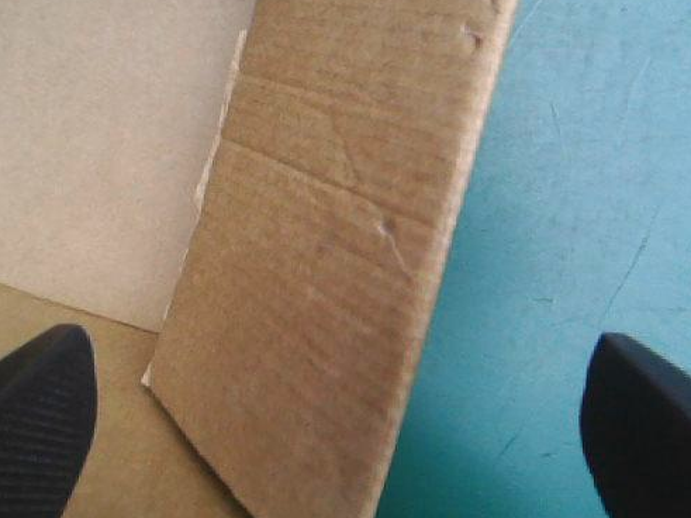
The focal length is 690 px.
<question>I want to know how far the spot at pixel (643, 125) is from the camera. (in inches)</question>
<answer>9.4 inches</answer>
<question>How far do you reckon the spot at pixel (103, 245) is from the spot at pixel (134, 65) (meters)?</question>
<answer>0.068 meters</answer>
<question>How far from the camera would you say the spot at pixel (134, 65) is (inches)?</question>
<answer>9.8 inches</answer>
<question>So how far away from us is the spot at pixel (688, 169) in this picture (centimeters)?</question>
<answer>23.8 centimeters</answer>
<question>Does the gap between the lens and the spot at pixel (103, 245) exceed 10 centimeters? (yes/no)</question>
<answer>yes</answer>
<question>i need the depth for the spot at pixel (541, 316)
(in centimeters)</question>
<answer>25.1 centimeters</answer>
